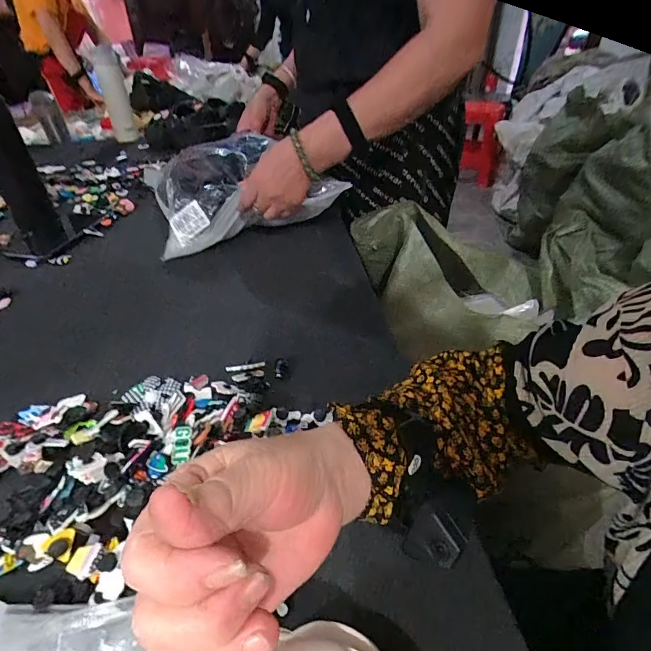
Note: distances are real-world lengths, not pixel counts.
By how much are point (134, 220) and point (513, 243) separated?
193.4 cm

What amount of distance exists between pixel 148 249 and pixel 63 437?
371mm

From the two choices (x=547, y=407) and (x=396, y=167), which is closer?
(x=547, y=407)

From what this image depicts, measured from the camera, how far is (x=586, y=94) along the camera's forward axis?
149.0 centimetres

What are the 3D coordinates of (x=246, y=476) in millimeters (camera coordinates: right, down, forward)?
(-31, 60, 159)

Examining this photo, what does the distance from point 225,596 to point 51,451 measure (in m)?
0.281

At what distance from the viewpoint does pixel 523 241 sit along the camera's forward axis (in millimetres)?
2053

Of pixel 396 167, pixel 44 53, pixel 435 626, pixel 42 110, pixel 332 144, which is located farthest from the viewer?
pixel 44 53

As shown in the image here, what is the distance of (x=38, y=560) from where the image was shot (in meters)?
0.273

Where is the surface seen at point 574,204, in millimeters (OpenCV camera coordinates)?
(914, -445, 1466)

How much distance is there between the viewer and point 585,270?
631 millimetres

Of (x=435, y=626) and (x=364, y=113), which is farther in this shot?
(x=364, y=113)

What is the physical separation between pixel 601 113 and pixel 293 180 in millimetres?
1488

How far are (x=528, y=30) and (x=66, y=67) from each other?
7.699 feet

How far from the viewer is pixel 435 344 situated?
25.40 inches

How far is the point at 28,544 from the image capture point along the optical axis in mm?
272

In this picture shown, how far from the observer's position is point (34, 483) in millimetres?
314

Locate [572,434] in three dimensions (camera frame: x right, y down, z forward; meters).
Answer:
(0.160, 0.070, 0.259)

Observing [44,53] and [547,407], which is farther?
[44,53]

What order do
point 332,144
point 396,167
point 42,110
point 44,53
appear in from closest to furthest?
point 332,144
point 396,167
point 42,110
point 44,53

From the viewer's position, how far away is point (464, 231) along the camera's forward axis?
8.086ft

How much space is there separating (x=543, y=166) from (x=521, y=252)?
45.0 centimetres

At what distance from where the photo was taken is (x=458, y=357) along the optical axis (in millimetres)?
335
